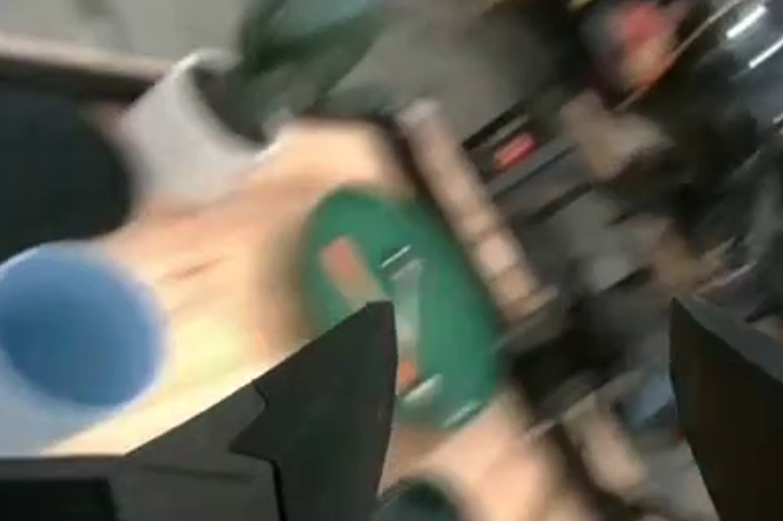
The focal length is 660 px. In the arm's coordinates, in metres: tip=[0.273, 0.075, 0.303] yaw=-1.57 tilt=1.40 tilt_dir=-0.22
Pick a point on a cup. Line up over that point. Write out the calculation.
Cup: at (37, 349)
Where the gripper would land: below the picture
Gap right in the picture ≈ -0.016 m
Gap up in the picture ≈ 0.126 m
Picture right, in the arm's axes = (cos(yaw), sin(yaw)) = (cos(-1.57), sin(-1.57)) = (0.001, -1.000)
Picture up, in the arm's axes = (-sin(yaw), cos(yaw)) = (1.000, 0.001)
Move = gap right * picture right + gap up * picture up = -0.016 * (0.001, -1.000) + 0.126 * (1.000, 0.001) = (0.126, 0.016) m
Goal = tip + move = (0.273, 0.075) + (0.126, 0.016) = (0.399, 0.091) m
Distance to move = sqrt(0.126^2 + 0.016^2) = 0.127 m
Lined up already (within 0.02 m)? 0.127 >= 0.02, so no
